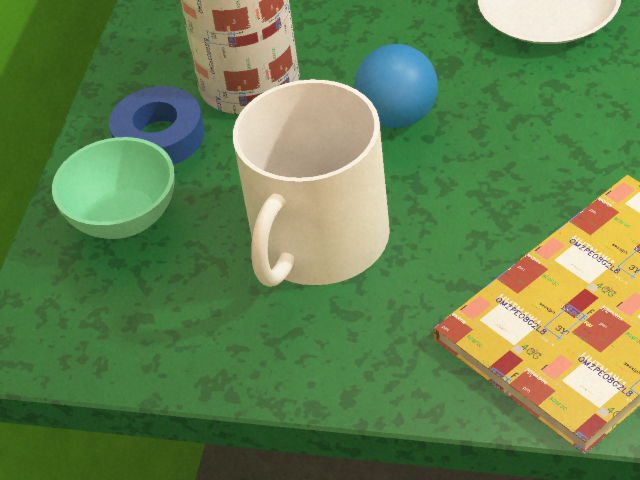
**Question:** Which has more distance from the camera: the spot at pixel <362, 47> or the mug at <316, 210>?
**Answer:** the spot at pixel <362, 47>

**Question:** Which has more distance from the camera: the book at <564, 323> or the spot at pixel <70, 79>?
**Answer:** the spot at pixel <70, 79>

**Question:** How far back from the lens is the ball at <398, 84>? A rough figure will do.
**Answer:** 105 cm

